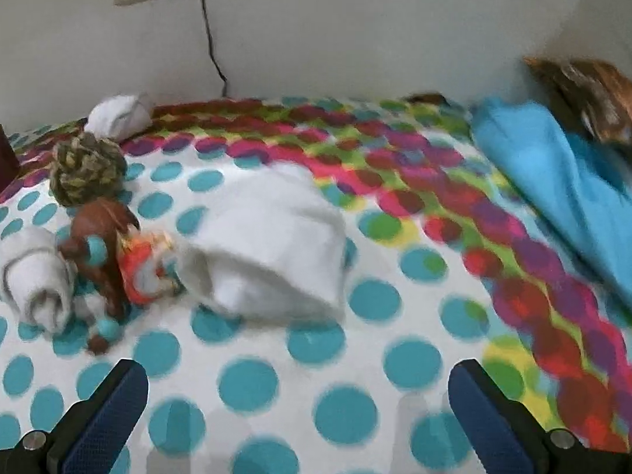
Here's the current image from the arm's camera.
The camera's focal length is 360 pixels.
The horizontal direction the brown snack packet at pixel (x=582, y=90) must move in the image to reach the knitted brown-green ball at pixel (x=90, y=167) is left.
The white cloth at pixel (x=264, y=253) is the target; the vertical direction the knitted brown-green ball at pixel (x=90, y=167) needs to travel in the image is down.
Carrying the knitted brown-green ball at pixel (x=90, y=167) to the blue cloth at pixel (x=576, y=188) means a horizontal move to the right in the frame.
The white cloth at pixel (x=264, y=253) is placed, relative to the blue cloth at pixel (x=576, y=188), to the left in this shot.
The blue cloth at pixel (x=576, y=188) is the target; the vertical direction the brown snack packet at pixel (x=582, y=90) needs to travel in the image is down.
